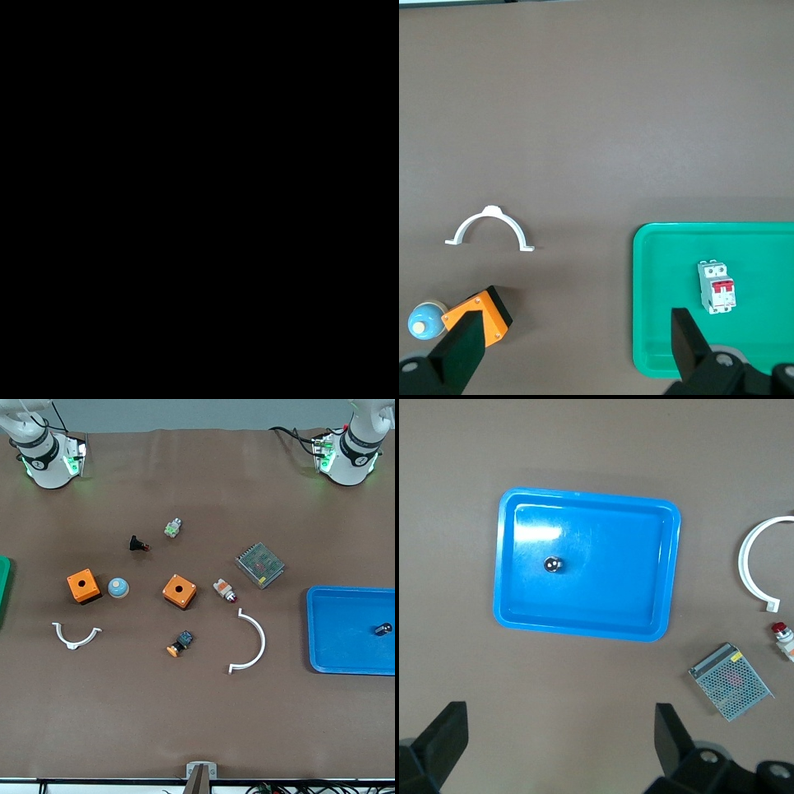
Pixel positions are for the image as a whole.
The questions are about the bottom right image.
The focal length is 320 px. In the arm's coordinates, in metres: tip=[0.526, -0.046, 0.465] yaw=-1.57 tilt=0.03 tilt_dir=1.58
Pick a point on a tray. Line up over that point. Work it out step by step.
Tray: at (587, 630)
Spot straight below the gripper: (583, 610)
Offset right in the picture: about 0.006 m
Offset up in the picture: about -0.036 m
Picture right, in the arm's axes = (cos(yaw), sin(yaw)) = (cos(-1.57), sin(-1.57)) = (0.001, -1.000)
Picture up, in the arm's axes = (-sin(yaw), cos(yaw)) = (1.000, 0.001)
Move = offset right * picture right + offset up * picture up = 0.006 * (0.001, -1.000) + (-0.036) * (1.000, 0.001) = (-0.036, -0.006) m
New position = tip + move = (0.526, -0.046) + (-0.036, -0.006) = (0.490, -0.052) m
Distance to move = sqrt((-0.036)^2 + (-0.006)^2) = 0.036 m
Lined up to begin with (within 0.02 m)? 0.036 >= 0.02, so no
